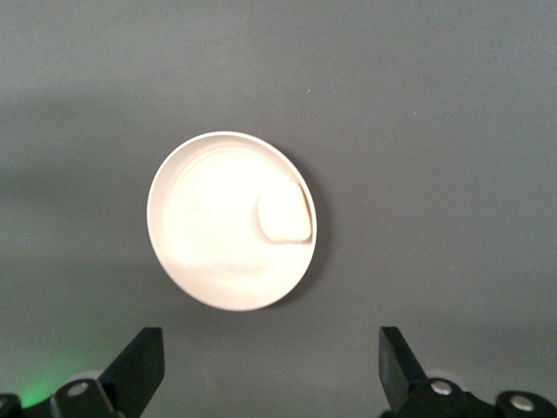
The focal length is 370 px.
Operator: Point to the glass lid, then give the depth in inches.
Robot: I can't tell, because I don't see any glass lid.
Operator: the depth at the surface at 172,375?
Robot: 18.9 inches
Operator: Depth to the plate, please.
Robot: 16.7 inches
